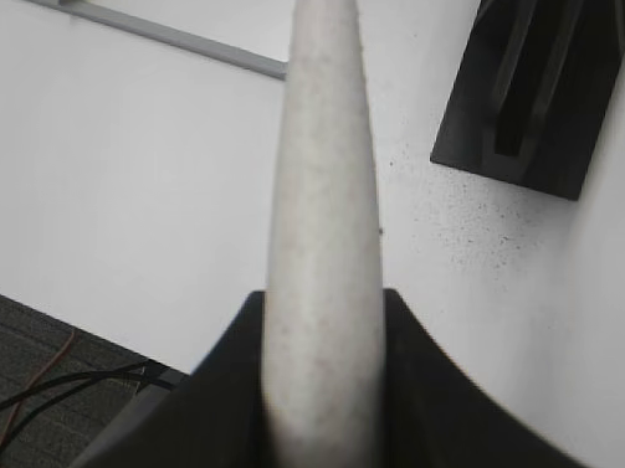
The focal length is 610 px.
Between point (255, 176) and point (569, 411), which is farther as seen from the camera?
point (255, 176)

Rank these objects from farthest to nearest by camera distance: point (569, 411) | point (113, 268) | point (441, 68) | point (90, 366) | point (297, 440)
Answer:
point (90, 366) → point (113, 268) → point (441, 68) → point (569, 411) → point (297, 440)

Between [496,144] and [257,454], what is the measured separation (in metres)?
0.183

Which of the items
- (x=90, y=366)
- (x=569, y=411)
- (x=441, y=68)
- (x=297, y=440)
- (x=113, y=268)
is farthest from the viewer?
(x=90, y=366)

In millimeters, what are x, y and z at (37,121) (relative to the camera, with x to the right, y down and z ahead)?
(-181, -75, 408)

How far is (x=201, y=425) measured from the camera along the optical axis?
76 millimetres

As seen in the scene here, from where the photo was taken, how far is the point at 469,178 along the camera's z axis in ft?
1.078

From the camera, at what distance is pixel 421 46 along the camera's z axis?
340mm

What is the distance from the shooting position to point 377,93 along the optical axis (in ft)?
1.134

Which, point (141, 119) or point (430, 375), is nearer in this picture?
point (430, 375)

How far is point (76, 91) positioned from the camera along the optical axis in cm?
40.1

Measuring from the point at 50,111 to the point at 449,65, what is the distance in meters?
0.258

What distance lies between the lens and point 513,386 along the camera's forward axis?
0.315 meters

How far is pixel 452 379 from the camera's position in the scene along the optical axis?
3.37 inches

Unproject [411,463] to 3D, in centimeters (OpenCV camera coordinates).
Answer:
(1.2, 2.7, 7.4)

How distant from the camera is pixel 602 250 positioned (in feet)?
1.009

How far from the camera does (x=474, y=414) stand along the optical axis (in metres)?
0.077

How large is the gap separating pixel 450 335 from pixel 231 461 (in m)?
0.272

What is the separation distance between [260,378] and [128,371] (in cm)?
118.0

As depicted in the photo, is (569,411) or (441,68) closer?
(569,411)

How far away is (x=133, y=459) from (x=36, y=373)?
4.357 ft

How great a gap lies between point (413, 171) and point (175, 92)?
15.7cm

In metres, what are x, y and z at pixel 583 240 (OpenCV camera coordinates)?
(0.139, 0.003, 0.310)
